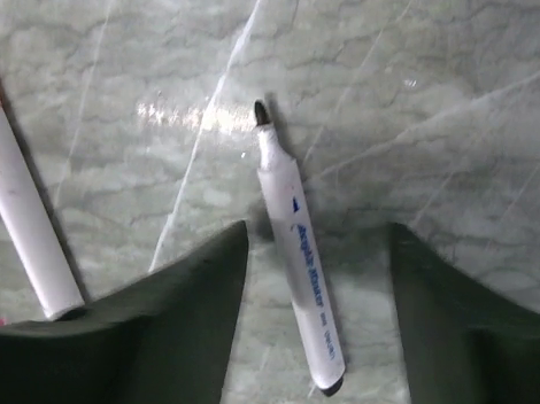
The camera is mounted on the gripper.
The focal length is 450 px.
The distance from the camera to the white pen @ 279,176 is 14 centimetres.
